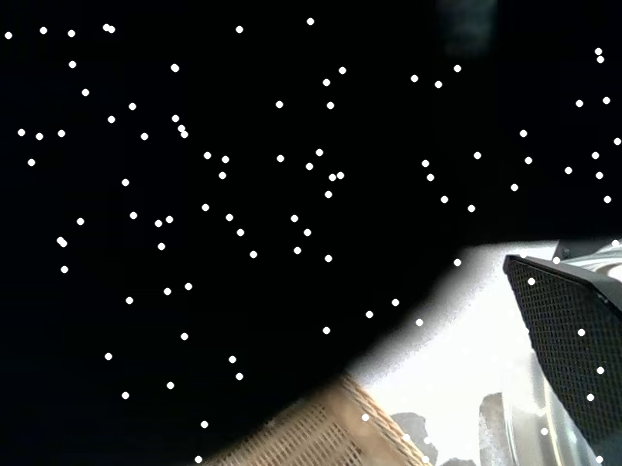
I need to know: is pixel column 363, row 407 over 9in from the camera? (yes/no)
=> Yes.
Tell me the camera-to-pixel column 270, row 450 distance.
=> 13.2in.
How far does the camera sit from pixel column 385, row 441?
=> 12.6in.
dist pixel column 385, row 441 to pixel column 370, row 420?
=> 0.8in.
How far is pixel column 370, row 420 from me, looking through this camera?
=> 13.0in.
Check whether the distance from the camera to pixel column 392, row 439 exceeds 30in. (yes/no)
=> No.
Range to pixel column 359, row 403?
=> 13.4in.
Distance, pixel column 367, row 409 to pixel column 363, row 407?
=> 0.2in.
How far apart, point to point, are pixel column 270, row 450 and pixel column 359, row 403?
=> 3.5in.
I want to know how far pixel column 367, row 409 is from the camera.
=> 13.1in.
